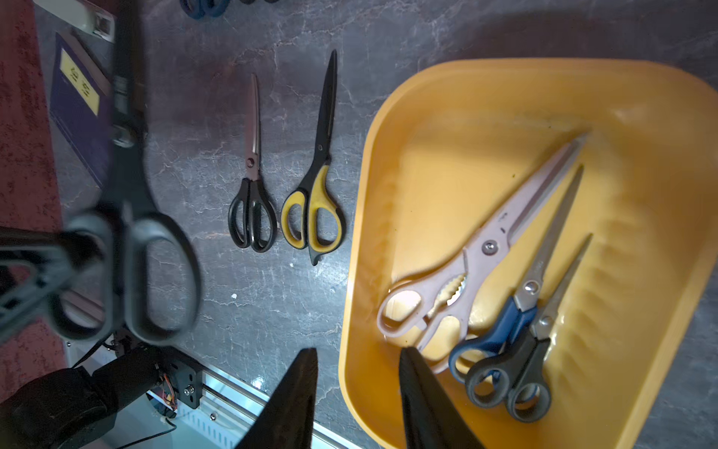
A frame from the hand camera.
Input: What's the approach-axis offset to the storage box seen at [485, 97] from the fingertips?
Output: 115 millimeters
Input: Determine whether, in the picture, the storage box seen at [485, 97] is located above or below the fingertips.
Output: Above
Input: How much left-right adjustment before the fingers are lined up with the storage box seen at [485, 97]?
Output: Right 82 millimeters
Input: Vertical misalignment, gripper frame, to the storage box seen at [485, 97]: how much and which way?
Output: Up 82 millimeters
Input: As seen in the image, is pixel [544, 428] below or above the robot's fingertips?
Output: Below
